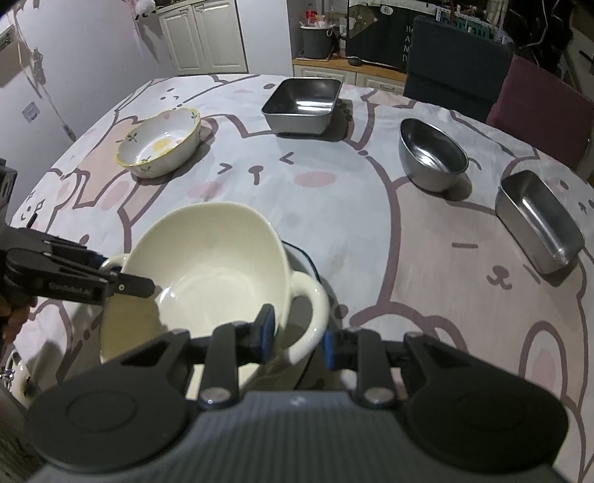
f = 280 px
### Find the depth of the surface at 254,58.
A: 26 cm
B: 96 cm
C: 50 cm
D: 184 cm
D

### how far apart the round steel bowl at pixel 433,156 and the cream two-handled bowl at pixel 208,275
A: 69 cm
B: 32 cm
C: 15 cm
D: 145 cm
B

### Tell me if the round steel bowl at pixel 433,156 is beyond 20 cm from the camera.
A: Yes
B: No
A

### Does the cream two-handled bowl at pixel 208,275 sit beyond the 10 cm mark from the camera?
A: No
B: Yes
B

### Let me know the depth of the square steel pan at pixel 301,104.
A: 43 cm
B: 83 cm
A

